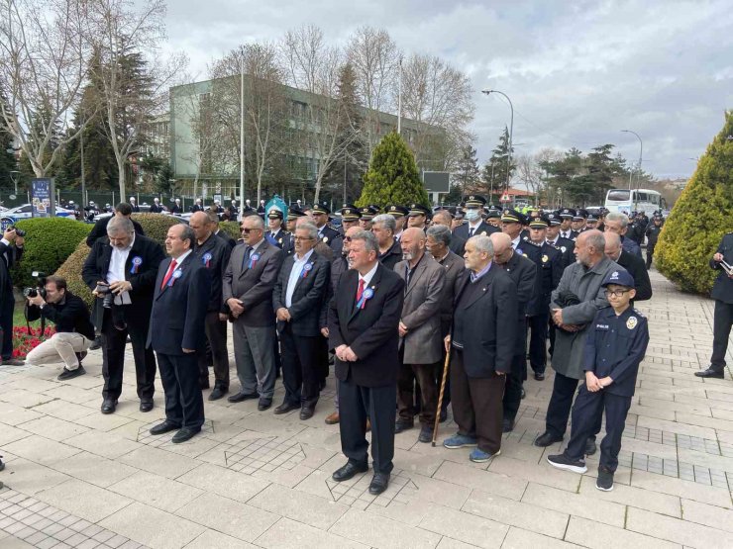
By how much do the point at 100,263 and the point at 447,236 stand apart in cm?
354

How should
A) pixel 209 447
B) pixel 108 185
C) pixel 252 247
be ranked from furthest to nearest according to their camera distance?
1. pixel 108 185
2. pixel 252 247
3. pixel 209 447

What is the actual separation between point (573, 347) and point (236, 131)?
1585 inches

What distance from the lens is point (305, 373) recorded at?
5230 mm

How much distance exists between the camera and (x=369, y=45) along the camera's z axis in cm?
3416

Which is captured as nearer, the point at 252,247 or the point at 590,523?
the point at 590,523

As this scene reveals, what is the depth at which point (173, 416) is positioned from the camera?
4.83 metres

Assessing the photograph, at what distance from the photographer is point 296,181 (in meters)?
48.8

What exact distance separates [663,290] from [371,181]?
8.86 meters

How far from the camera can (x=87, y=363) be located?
22.4ft

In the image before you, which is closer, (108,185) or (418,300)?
(418,300)

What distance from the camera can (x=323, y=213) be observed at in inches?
309

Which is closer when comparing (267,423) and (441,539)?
(441,539)

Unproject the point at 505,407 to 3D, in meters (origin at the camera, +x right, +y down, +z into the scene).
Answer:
(1.36, 1.30, 4.96)

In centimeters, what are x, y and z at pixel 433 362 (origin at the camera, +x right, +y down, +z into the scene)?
(60, 79, 453)

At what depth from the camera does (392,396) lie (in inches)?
149

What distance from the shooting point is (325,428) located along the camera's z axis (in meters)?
4.92

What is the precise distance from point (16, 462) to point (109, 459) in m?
0.75

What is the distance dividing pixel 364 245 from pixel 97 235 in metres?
4.43

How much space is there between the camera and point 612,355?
149 inches

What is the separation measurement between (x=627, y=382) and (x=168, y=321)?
379cm

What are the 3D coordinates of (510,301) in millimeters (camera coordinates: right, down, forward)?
(1142, 212, 4023)

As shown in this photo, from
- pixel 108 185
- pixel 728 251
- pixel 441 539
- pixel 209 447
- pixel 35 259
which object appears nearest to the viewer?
pixel 441 539
